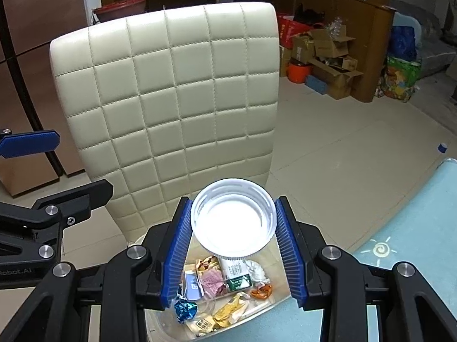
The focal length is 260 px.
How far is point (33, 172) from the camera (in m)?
1.145
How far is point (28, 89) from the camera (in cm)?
91.5
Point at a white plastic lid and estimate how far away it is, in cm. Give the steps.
Position in the image: (233, 221)
Opposite edges: (234, 178), (234, 260)
Apparent size = 260 - 178 = 82 px
True size ≈ 3.9 cm
Depth = focal length * true size / apparent size = 260 * 3.9 / 82 = 12.4 cm
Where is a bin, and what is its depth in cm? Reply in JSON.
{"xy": [167, 334], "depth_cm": 29.3}
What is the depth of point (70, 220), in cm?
11.3
